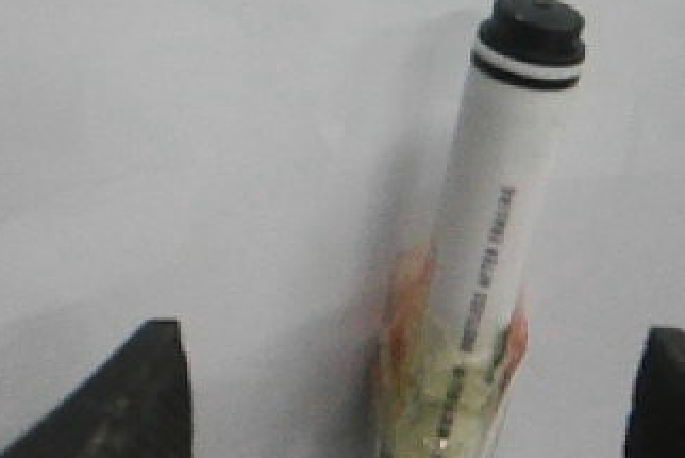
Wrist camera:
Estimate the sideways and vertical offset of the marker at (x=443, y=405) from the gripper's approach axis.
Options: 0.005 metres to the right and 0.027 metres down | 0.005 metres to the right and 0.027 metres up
0.005 metres to the right and 0.027 metres down

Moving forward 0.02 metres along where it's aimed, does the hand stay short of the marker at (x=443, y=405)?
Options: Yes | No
Yes

